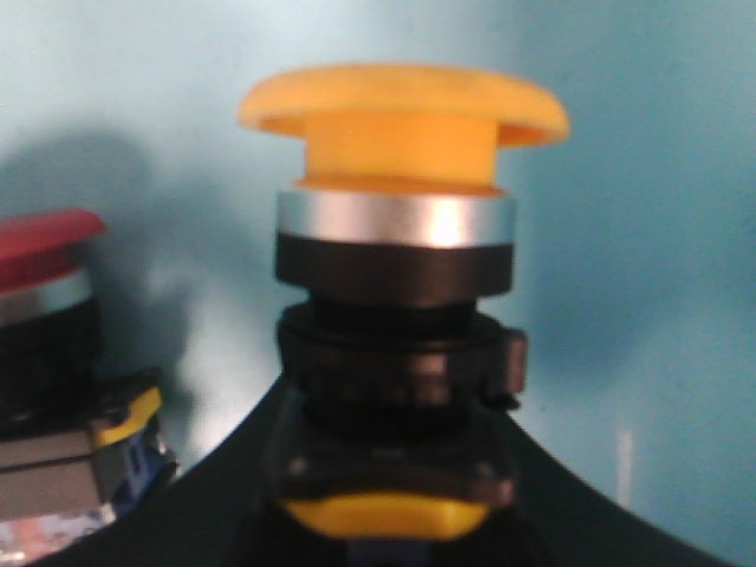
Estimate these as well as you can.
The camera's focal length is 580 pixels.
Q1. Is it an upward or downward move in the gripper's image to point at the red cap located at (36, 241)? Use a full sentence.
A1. In the wrist camera image, pointing straight at the red cap located at (36, 241) requires the gripper to move up.

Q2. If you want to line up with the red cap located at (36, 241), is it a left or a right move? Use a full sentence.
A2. Relative to my fingers, the red cap located at (36, 241) is on my left.

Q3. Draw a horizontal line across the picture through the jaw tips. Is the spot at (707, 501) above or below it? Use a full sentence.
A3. In the picture, the spot at (707, 501) is below the jaw tips.

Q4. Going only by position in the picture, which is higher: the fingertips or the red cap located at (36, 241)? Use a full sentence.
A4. In the picture, the red cap located at (36, 241) appears higher than the fingertips.

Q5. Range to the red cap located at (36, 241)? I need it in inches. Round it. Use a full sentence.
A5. Relative to the camera, the red cap located at (36, 241) sits at a depth of 5 inches.

